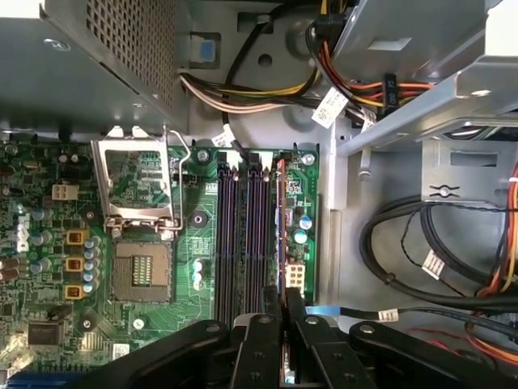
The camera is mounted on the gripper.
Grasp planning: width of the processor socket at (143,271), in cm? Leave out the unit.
3.9

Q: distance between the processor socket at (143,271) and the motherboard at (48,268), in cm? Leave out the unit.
6.7

